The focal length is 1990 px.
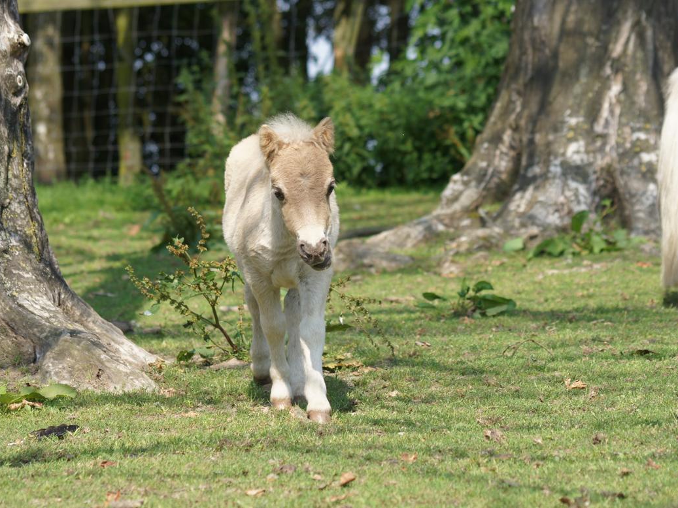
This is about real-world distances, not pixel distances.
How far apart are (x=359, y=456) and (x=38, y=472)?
1326 mm

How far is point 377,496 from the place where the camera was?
7.23 metres

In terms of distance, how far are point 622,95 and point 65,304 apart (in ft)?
32.0

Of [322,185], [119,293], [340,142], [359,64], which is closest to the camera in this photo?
[322,185]

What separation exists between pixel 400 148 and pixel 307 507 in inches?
974

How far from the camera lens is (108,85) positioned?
46621 mm

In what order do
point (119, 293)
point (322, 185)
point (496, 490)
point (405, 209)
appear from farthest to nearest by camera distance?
1. point (405, 209)
2. point (119, 293)
3. point (322, 185)
4. point (496, 490)

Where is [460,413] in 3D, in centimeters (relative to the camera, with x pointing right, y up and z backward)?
(58, -77, -954)

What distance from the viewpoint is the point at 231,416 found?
31.8 ft

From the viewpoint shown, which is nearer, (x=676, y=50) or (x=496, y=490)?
(x=496, y=490)

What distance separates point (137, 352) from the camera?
11.8 metres

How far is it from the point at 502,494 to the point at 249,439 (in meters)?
1.86

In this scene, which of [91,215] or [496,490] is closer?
[496,490]

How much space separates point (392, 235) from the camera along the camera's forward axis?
823 inches

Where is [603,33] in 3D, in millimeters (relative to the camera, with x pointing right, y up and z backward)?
(2704, 2259, -20346)

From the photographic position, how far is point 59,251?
2259 cm

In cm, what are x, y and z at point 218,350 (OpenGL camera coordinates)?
(-78, -62, -1283)

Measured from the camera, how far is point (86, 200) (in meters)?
29.7

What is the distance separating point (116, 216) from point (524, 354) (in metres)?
17.0

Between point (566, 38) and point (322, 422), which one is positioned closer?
point (322, 422)

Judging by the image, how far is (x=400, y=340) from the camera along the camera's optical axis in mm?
13274

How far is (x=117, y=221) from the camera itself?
27.4 m

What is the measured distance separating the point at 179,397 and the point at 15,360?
113cm
